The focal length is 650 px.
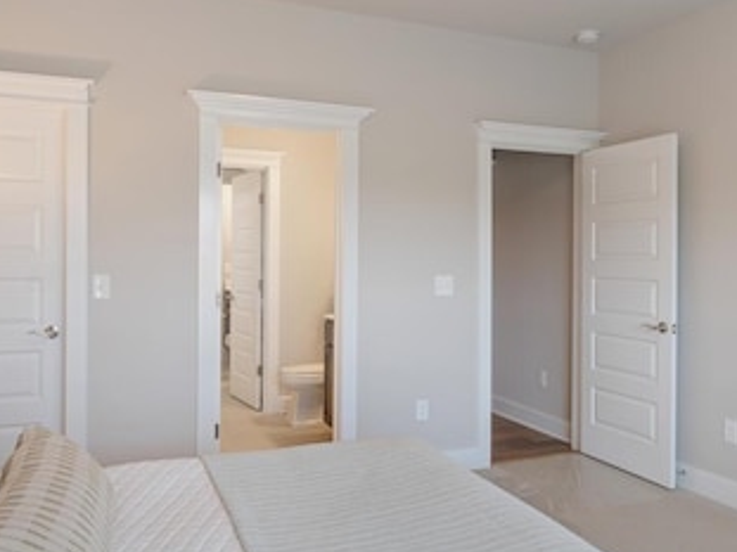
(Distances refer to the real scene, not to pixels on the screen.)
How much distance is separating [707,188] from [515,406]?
2476mm

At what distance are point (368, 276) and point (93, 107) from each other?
1.68m

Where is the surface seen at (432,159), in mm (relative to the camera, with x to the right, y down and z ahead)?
(385, -694, 3961)

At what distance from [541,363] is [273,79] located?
300 centimetres

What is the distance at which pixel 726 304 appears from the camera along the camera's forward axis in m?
3.53

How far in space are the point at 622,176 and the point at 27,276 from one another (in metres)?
3.35

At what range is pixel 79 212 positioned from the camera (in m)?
3.17

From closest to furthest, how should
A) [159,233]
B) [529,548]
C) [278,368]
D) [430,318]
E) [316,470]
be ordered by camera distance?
1. [529,548]
2. [316,470]
3. [159,233]
4. [430,318]
5. [278,368]

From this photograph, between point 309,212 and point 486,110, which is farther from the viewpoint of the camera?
point 309,212

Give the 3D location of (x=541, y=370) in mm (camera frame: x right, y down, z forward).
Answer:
(1360, 752, 5123)

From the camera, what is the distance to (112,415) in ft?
10.6

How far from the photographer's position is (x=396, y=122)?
3.88 metres

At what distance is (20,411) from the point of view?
10.2 feet

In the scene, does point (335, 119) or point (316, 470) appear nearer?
point (316, 470)

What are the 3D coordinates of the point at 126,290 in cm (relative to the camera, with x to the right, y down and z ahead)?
(-121, 8, 328)

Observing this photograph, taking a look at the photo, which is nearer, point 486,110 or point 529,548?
point 529,548

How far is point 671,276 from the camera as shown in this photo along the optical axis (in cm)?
368

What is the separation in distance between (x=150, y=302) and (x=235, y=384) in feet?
9.15

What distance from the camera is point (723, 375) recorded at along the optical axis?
3535 mm

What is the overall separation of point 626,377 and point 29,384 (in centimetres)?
331

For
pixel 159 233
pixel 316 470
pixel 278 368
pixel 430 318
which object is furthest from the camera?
pixel 278 368

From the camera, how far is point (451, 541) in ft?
4.88

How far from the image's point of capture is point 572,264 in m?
4.78
